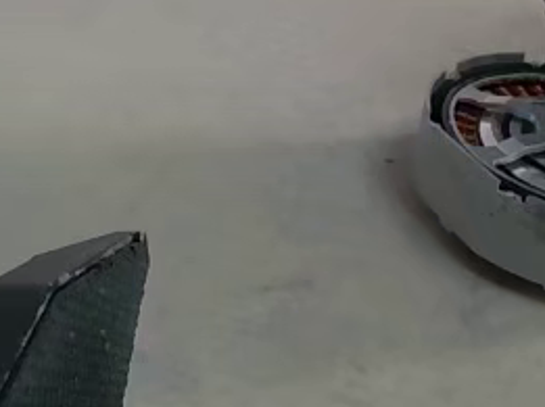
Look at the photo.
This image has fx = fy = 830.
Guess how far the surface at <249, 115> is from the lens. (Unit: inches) 10.6 in
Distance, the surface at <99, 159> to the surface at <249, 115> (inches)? 2.1 in
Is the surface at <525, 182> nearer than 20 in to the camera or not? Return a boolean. true
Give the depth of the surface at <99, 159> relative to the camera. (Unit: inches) 9.5 in
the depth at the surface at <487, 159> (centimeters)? 20.9 cm
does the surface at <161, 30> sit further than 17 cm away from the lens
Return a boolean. true
